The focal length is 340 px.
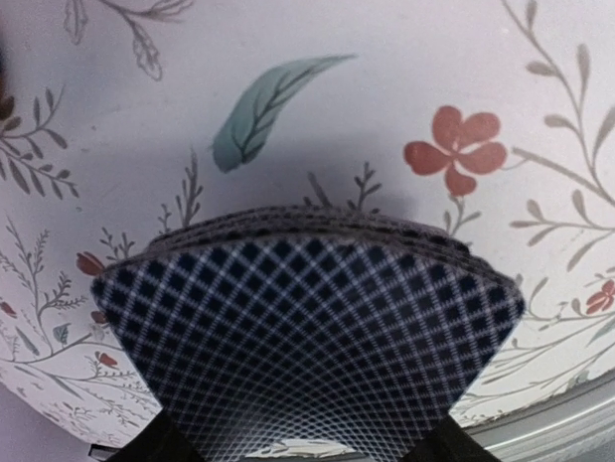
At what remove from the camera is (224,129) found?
59 mm

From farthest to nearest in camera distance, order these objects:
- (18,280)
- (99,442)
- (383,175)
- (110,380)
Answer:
(99,442), (110,380), (18,280), (383,175)

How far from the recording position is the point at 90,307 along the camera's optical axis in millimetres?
96

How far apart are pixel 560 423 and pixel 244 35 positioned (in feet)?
0.755

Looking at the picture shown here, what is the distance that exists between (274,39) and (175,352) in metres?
0.052

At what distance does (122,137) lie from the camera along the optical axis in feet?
0.201

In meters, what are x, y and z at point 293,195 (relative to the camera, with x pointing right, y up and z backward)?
(-0.003, 0.007, -0.067)

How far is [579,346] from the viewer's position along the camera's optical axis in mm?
92

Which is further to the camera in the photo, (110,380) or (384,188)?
(110,380)

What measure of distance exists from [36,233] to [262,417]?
0.083 meters

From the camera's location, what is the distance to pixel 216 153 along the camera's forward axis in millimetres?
62

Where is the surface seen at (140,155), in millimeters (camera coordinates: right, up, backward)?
(-35, 16, -63)

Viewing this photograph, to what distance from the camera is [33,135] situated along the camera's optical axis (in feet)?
0.201

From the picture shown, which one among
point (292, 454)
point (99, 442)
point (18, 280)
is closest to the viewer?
point (18, 280)

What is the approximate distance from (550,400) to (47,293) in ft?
0.718

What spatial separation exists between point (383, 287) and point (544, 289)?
0.215 feet

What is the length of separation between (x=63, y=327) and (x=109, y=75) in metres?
0.106

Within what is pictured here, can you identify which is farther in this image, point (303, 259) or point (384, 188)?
point (384, 188)

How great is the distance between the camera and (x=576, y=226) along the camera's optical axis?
0.065 m

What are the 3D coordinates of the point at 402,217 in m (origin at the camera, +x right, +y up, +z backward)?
(0.020, 0.003, -0.068)

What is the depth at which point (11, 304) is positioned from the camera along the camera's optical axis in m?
0.107

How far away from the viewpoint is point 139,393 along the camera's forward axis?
13.2 centimetres

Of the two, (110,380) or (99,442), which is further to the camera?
(99,442)
